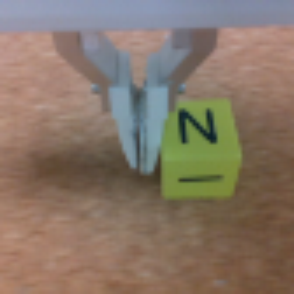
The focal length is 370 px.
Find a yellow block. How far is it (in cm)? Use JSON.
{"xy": [201, 152], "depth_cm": 16.9}
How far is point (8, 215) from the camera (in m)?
0.179
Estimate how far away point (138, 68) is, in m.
0.237
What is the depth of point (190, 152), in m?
0.174
